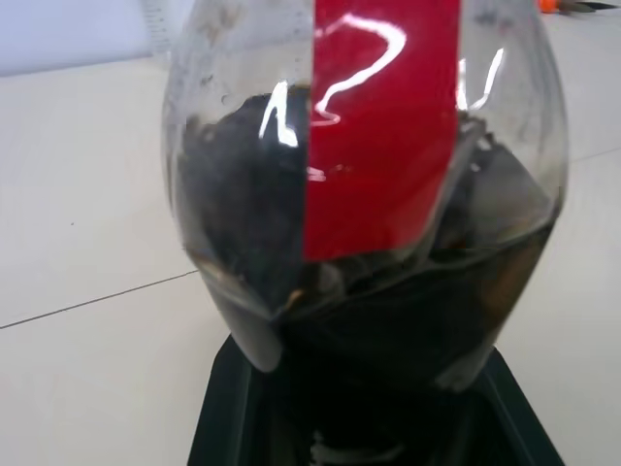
Question: Report the depth value at pixel (215, 413).
Options: 0.06 meters | 0.03 meters
Answer: 0.06 meters

Question: From the camera, how far is pixel (147, 294)?
Options: 0.16 meters | 0.09 meters
Answer: 0.16 meters

Question: I'd like the distance from the camera to pixel (90, 305).
Options: 0.16 meters | 1.03 meters | 0.30 meters | 0.55 meters
Answer: 0.16 meters

